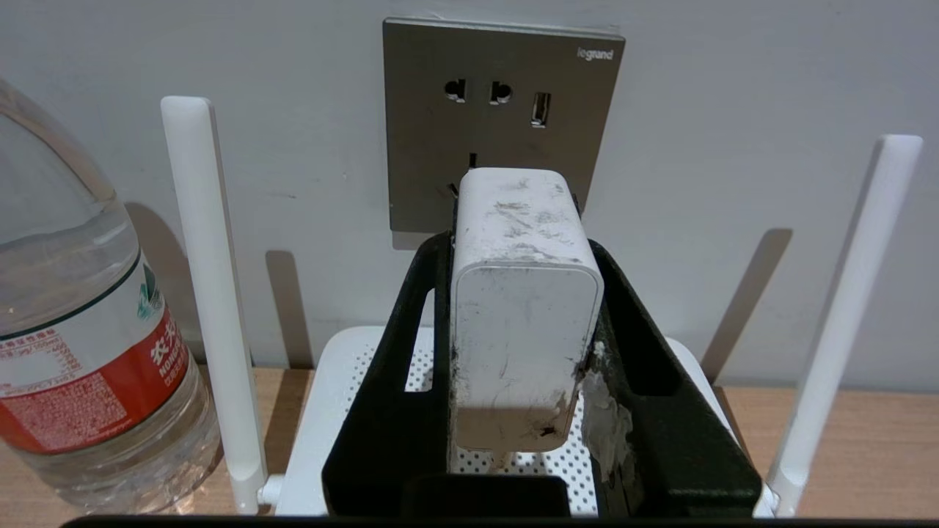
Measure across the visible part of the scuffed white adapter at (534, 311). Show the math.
Actual size ≈ 3.1 cm
Opposite edges: (450, 309), (599, 313)
Size in pixels = √((599 - 450)² + (313 - 309)²) = 149 px
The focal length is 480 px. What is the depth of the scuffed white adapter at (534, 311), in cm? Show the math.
Depth = focal length · actual size / size in pixels = 480 · 3.1 / 149 = 10.0 cm
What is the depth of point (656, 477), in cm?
6.6
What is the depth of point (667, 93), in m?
0.190
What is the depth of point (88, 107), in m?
0.193
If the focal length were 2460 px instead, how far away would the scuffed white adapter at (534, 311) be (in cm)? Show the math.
Depth = focal length · actual size / size in pixels = 2460 · 3.1 / 149 = 51.2 cm
